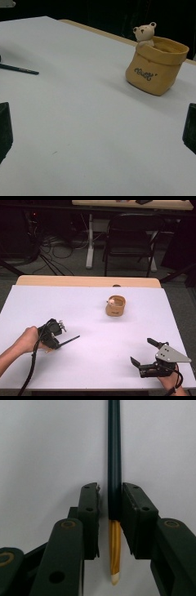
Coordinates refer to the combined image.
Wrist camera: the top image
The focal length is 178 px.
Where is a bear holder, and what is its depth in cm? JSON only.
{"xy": [155, 64], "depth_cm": 27.1}
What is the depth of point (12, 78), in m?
0.32
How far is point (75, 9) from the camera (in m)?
1.44
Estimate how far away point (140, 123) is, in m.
0.24
